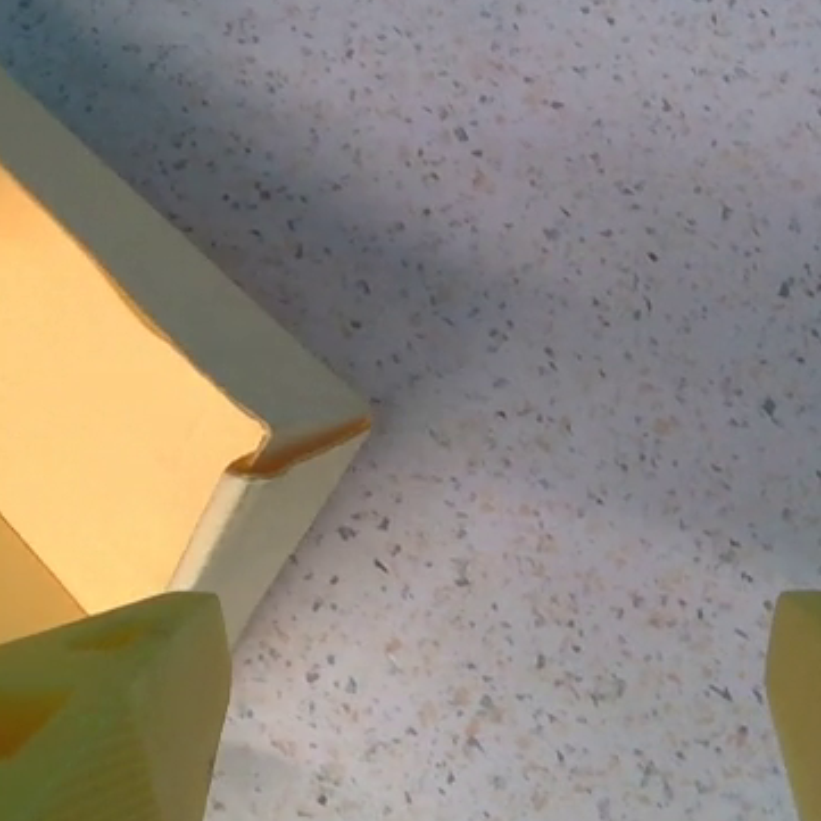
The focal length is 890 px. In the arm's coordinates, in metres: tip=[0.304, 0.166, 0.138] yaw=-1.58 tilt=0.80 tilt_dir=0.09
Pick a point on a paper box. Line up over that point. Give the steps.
Paper box: at (32, 421)
Going straight down, the gripper lands at: (549, 621)
Error right in the image ~ -0.125 m
Error up in the image ~ 0.046 m
Image right, in the arm's axes = (cos(yaw), sin(yaw)) = (cos(-1.58), sin(-1.58)) = (-0.009, -1.000)
Image up, in the arm's axes = (-sin(yaw), cos(yaw)) = (1.000, -0.009)
Move = error right * image right + error up * image up = -0.125 * (-0.009, -1.000) + 0.046 * (1.000, -0.009) = (0.047, 0.125) m
New position = tip + move = (0.304, 0.166) + (0.047, 0.125) = (0.351, 0.291) m
Length of the move = sqrt(0.047**2 + 0.125**2) = 0.134 m
Already lined up (within 0.02 m)? 0.134 >= 0.02, so no
